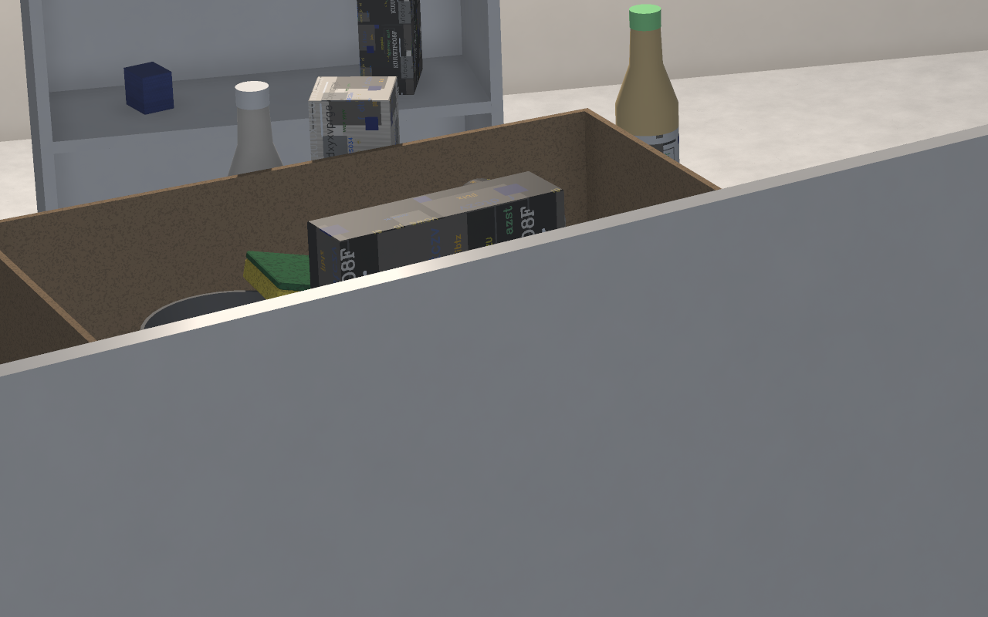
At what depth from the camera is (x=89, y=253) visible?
332.1cm

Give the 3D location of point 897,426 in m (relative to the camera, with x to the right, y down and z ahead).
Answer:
(0.319, 0.093, 3.021)

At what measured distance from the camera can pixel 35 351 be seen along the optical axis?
3.152m

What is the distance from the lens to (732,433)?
293.5cm

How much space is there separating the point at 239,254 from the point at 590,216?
0.348m

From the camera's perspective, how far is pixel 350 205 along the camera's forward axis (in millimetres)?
3420

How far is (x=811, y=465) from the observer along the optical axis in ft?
9.799

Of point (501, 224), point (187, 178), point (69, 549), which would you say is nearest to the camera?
point (69, 549)

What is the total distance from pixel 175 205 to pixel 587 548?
0.630 metres

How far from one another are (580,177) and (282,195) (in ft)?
0.984

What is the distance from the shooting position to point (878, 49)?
6.566m

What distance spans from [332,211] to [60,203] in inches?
53.15

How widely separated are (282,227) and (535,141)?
0.255 m

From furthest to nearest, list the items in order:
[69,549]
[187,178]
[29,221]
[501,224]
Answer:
[187,178], [29,221], [501,224], [69,549]

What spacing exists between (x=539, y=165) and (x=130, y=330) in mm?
415

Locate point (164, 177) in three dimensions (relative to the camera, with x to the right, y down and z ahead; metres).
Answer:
(-0.407, -0.162, 4.720)

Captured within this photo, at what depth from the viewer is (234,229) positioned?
3.376 meters

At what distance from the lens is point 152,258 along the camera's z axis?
335.0 cm

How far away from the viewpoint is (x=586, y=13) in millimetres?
6440

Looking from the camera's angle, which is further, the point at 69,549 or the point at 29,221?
the point at 29,221

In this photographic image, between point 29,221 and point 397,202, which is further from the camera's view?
point 29,221

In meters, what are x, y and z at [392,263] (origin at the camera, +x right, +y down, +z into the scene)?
(-0.076, -0.034, 2.854)
